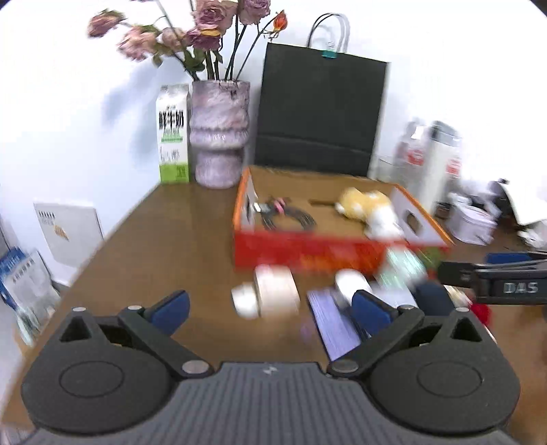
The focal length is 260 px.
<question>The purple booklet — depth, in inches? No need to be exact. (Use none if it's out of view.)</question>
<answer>11 inches</answer>
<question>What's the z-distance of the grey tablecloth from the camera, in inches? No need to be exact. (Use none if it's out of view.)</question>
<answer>none</answer>
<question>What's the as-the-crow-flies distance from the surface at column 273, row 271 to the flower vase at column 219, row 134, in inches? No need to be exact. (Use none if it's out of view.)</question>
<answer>12 inches</answer>
